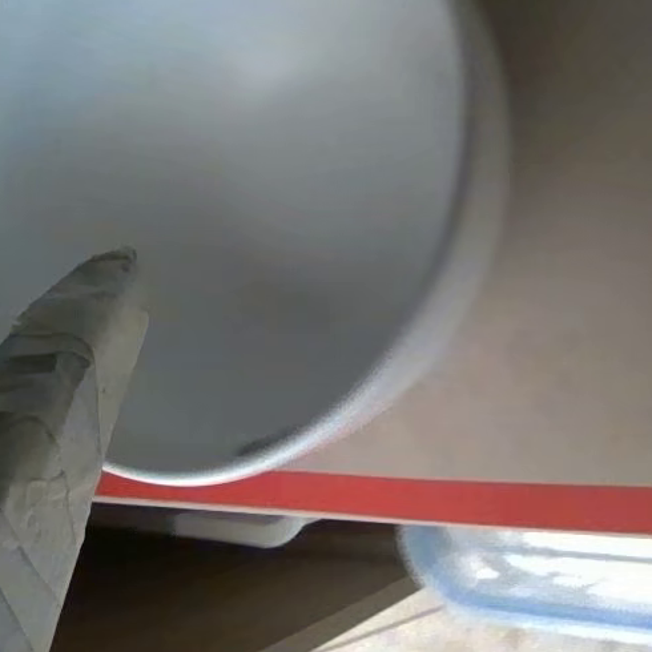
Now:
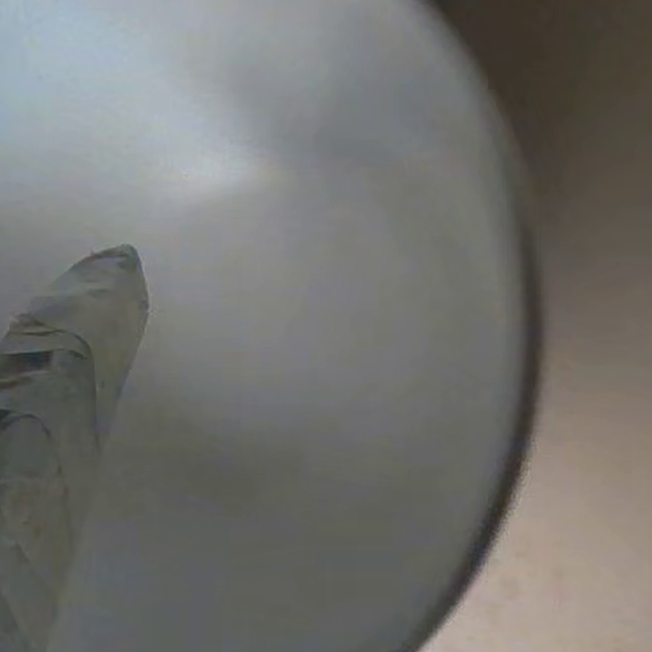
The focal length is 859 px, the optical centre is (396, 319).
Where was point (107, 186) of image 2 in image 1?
[194, 102]
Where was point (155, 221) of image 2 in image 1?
[233, 125]
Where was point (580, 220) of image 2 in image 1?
[565, 66]
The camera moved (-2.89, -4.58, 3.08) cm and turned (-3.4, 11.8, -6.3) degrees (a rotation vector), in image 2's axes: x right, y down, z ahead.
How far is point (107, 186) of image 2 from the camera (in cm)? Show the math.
Same point in image 1: (194, 102)
Lens distortion: small
Without the rotation = (194, 102) rotated by (3.4, -11.8, 6.3) degrees = (21, -4)
Disparity in y = -4 - 186 = -190 px
Pixels from centre = -4 - 319 = -323 px
Depth = (focal length · move down - pixels from centre · move ahead) / disparity = (859 · (-4.58) - (-323) · 3.08) / (-190) = (-3934.22 - (-994.84)) / (-190) = -2939.38 / (-190) = 15.5 cm
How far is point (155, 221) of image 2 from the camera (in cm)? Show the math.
Same point in image 1: (233, 125)
Lens distortion: small
Without the rotation = (233, 125) rotated by (3.4, -11.8, 6.3) degrees = (63, 28)
Disparity in y = 28 - 221 = -193 px
Pixels from centre = 28 - 319 = -291 px
Depth = (focal length · move down - pixels from centre · move ahead) / disparity = (859 · (-4.58) - (-291) · 3.08) / (-193) = (-3934.22 - (-896.28)) / (-193) = -3037.94 / (-193) = 15.7 cm
